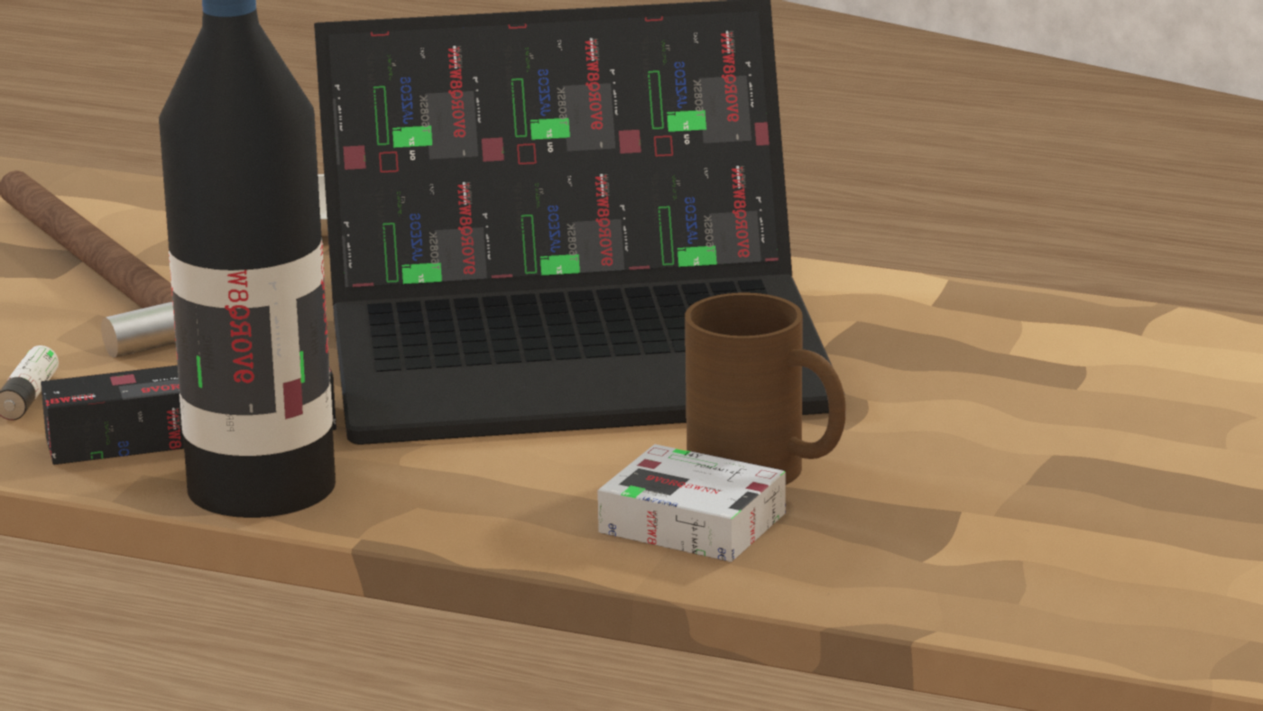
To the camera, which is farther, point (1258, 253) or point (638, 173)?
point (1258, 253)

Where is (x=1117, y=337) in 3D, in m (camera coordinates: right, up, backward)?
(0.314, 0.011, -2.200)

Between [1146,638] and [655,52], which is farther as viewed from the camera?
[655,52]

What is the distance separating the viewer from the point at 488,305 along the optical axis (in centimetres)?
223.5

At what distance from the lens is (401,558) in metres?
1.93

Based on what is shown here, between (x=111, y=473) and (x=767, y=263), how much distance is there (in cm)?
48.7

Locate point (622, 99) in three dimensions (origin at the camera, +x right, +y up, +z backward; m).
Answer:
(-0.006, 0.171, -2.280)

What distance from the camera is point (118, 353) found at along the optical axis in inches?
86.25

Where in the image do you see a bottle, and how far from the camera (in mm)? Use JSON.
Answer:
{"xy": [246, 273], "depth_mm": 1918}

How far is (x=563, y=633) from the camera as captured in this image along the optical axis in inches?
137.15

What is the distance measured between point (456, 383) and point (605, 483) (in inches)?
6.14

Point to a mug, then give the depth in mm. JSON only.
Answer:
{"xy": [753, 383], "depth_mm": 1970}

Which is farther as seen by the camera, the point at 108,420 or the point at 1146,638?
the point at 108,420

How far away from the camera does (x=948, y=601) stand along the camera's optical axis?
1.87 meters

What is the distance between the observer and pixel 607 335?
7.179 feet

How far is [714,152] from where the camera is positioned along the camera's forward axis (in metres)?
2.28

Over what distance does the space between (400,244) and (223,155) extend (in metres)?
0.38

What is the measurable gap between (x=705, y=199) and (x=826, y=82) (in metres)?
2.83

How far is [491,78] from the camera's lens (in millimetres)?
2273
